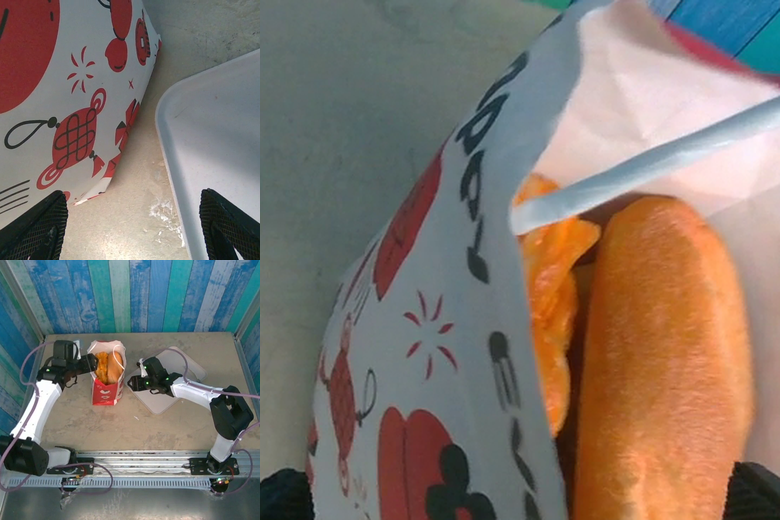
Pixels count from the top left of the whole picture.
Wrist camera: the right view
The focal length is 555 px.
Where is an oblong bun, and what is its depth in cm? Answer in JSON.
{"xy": [661, 432], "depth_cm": 18.4}
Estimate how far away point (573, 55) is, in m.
0.095
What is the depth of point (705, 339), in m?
0.191
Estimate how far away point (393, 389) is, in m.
0.148
